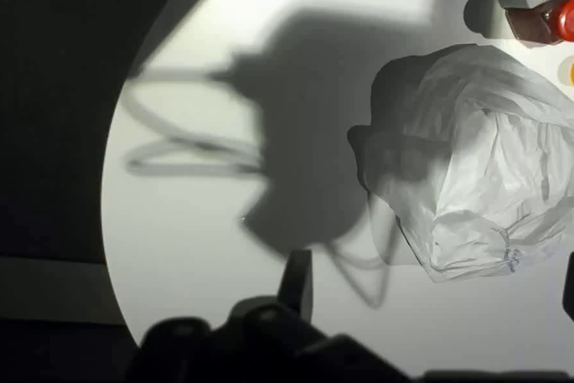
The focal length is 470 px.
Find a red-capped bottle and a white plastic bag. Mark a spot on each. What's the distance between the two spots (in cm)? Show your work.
Red-capped bottle: pixel (560, 20), depth ~ 49.2 cm
White plastic bag: pixel (485, 158), depth ~ 60.9 cm
Offset across the image ~ 13.9 cm
Depth offset = 60.9 - 49.2 = 11.7 cm
Straight-line distance = sqrt(offset across the image**2 + depth offset**2) = sqrt(13.9**2 + 11.7**2) = 18.2 cm
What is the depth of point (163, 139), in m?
0.57
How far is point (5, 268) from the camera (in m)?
1.34
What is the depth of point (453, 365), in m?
0.81
